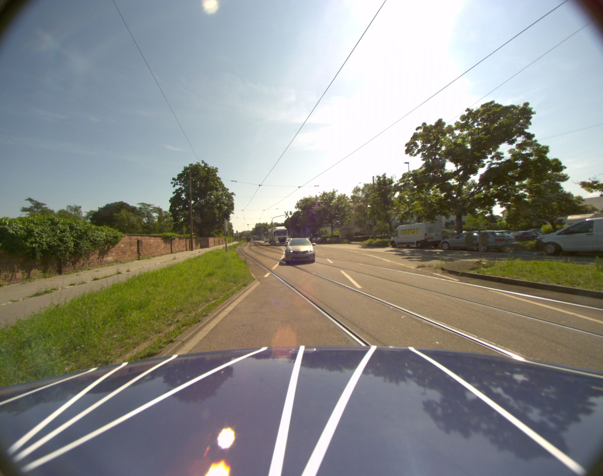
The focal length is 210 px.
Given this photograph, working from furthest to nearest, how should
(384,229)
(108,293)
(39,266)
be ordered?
1. (384,229)
2. (39,266)
3. (108,293)

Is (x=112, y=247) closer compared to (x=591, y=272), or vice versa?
(x=591, y=272)

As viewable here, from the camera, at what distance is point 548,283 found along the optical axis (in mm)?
5420

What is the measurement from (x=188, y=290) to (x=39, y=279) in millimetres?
8015

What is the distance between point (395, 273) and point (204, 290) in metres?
7.09

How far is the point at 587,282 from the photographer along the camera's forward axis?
507 cm

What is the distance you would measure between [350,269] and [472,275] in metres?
4.48

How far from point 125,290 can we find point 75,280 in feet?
17.7

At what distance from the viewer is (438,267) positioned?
8410mm

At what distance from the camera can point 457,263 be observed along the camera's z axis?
928 centimetres

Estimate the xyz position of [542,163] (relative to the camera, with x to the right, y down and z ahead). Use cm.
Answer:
(1703, -545, 1502)

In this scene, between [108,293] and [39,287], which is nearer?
[108,293]

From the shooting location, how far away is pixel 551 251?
11426 millimetres

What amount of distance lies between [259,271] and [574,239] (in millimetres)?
15994

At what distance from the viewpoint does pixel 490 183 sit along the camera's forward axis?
17.2 m

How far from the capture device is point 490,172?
15460mm

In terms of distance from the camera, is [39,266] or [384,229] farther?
[384,229]

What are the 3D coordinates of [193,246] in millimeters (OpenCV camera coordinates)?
(-16674, 991, 32467)

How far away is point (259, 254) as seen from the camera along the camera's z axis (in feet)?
72.4

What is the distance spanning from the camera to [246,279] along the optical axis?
26.7 ft

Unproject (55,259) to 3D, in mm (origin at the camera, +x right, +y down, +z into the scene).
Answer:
(-11178, 860, 9594)

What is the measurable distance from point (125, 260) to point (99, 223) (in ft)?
262

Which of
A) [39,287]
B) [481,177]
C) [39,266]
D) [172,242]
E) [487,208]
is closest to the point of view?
[39,287]
